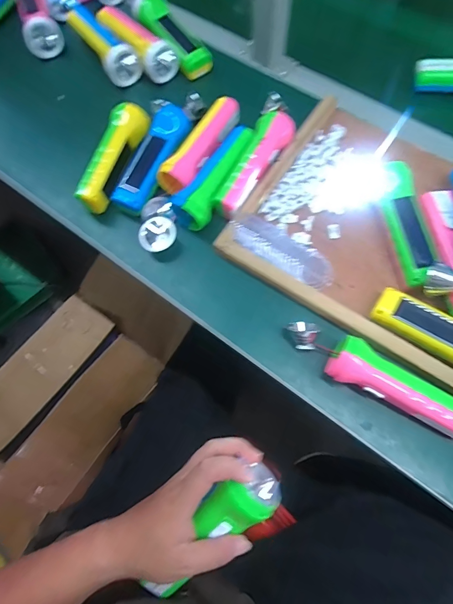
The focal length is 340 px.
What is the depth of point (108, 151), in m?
0.46
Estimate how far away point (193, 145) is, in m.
0.46
